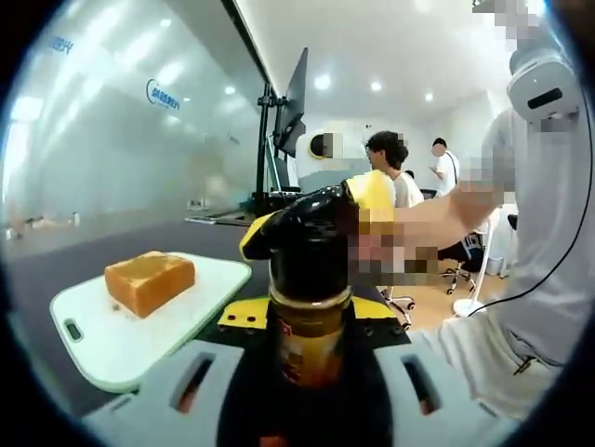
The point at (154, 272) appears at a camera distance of 15.7 centimeters.
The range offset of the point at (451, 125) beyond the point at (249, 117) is 67.7 centimeters.
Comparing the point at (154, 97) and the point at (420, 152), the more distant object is the point at (420, 152).
